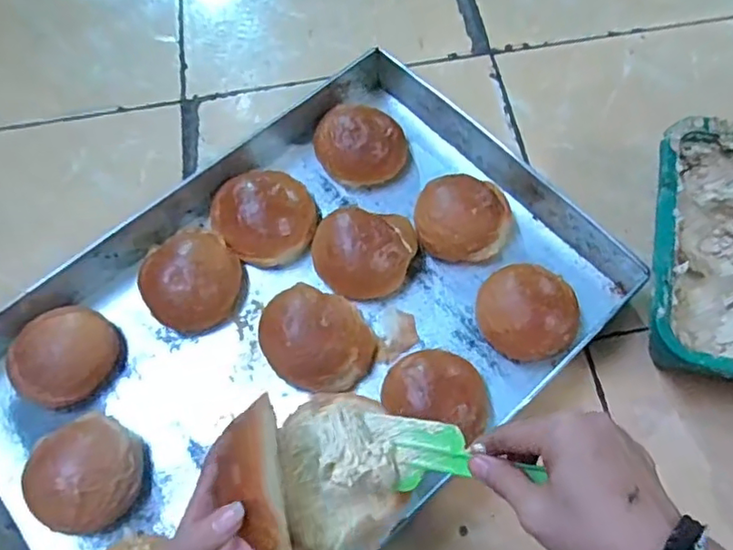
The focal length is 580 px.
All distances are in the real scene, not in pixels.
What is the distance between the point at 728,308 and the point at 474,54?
17.18 inches

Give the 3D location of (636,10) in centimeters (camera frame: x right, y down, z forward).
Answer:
(37.0, -36.3, 77.6)

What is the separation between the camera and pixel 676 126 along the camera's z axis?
0.576m

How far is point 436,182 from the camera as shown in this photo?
63.0 centimetres

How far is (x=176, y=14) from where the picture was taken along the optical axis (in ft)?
2.696

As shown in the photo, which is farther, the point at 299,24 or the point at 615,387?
the point at 299,24

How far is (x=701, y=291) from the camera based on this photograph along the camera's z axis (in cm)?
55.8

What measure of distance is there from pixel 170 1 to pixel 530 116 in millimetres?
524

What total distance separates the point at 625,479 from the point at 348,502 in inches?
7.23

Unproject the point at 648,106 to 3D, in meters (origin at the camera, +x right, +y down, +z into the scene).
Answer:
(0.339, -0.202, 0.679)

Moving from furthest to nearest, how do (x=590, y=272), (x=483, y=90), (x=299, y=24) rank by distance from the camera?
(x=299, y=24) > (x=483, y=90) > (x=590, y=272)

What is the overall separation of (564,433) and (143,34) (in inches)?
30.06

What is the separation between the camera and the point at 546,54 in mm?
727

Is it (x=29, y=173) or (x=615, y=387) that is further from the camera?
(x=29, y=173)

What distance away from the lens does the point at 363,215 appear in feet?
2.057

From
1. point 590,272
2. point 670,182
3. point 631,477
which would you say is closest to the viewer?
point 631,477

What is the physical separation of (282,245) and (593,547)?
0.433 m

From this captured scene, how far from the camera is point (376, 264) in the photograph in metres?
0.610

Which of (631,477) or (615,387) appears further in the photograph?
(615,387)

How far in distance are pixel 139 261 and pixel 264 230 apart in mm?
146

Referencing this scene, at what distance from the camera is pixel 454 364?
1.792 feet

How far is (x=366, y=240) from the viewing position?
595 millimetres

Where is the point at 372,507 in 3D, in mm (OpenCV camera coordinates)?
(4, 160, 402)
